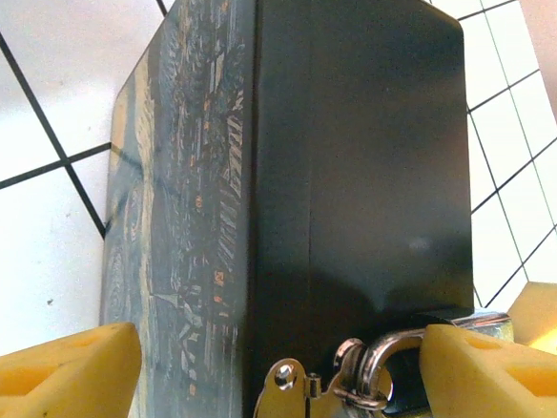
Distance of the surface at x=187, y=80 from camera < 9 in? Answer yes or no.
Answer: Yes.
If you measured from the camera, how much farther would the surface at x=435, y=303 be than the surface at x=490, y=400? Measure in inches.
Answer: About 1.7 in.
Which one is deeper in the image, the surface at x=353, y=381 or the surface at x=139, y=109?
Answer: The surface at x=139, y=109.
Is the camera more than 2 in away from the surface at x=216, y=236? Answer yes or no.
Answer: Yes.
Please tell me the depth of the surface at x=248, y=9 as seen from the camera. Measure in inches.
Answer: About 3.4 in.
Please determine how far apart the surface at x=353, y=381 and the surface at x=248, y=9 are. Measure in inches.
Answer: About 3.5 in.
